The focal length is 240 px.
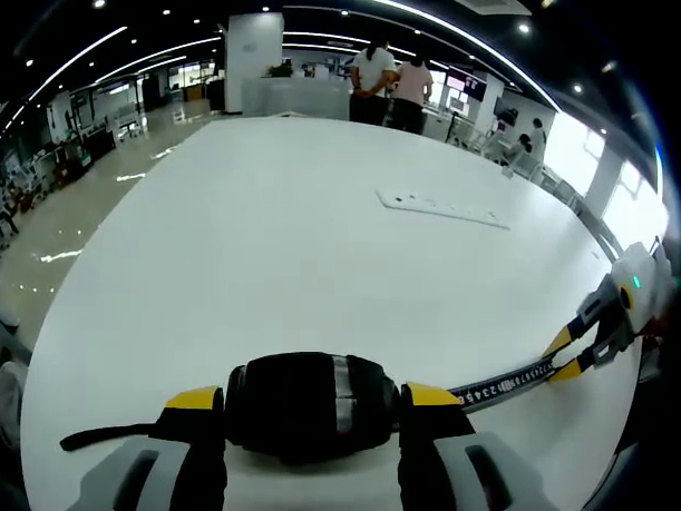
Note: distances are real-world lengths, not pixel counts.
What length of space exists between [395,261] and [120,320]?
0.30m

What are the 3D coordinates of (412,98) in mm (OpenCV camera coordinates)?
(903, -1900, 2290)

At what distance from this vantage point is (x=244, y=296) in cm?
19.6

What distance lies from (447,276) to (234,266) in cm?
23.7

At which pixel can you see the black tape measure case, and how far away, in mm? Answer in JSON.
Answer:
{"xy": [311, 402], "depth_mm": 72}

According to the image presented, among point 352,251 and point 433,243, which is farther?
point 433,243

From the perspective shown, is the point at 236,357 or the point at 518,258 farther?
the point at 518,258

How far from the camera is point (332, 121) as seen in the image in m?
0.73

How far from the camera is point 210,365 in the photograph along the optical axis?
0.476 ft

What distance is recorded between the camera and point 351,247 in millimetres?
265

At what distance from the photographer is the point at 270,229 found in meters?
0.27

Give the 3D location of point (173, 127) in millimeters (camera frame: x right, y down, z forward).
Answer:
(-3014, -2487, 3090)

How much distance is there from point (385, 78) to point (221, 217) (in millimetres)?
2513

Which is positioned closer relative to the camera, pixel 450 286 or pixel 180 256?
pixel 180 256

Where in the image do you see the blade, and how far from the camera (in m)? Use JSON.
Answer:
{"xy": [504, 382], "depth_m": 0.158}

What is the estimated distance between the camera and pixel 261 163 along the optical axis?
1.303 ft

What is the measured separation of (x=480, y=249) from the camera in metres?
0.32

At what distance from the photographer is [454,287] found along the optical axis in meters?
0.25

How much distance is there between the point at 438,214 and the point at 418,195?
5.6 centimetres

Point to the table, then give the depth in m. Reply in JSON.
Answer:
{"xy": [302, 203], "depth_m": 0.316}
